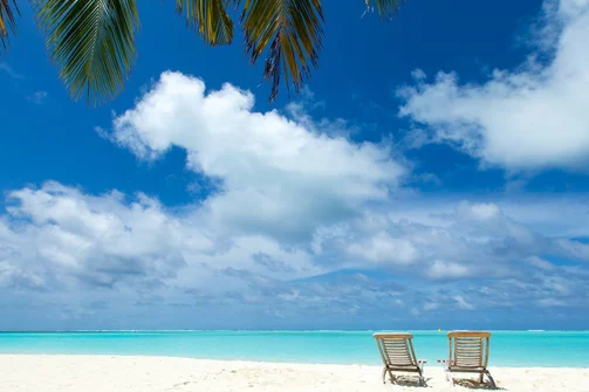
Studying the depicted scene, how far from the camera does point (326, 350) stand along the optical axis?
1929 cm

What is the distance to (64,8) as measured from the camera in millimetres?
3421

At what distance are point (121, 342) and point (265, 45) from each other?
3302 cm

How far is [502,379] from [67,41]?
770 cm

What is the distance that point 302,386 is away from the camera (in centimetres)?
622

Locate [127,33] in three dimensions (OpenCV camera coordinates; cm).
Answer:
(-142, -137, 379)

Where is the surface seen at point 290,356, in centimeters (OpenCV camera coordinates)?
(-13, 575, 1581)

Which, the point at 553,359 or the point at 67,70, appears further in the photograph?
the point at 553,359

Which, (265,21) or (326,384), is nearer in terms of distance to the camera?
(265,21)

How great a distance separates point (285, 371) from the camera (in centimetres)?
812

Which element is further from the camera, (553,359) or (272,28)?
(553,359)

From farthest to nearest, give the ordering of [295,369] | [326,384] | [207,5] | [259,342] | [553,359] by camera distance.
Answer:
[259,342], [553,359], [295,369], [326,384], [207,5]

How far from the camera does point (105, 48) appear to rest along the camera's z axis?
3.66 metres

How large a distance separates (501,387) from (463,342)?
785mm

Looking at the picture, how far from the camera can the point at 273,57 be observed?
12.7 feet

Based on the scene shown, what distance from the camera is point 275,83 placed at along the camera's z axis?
3.95 metres

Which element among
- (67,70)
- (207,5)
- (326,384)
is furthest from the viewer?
(326,384)

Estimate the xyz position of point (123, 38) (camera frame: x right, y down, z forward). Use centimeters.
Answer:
(-144, -133, 378)

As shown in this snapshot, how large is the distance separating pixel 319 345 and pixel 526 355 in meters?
10.7

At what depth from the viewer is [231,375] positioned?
768 centimetres

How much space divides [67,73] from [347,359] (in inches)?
496

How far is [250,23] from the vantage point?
12.7ft

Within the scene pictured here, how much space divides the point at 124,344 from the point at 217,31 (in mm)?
26929
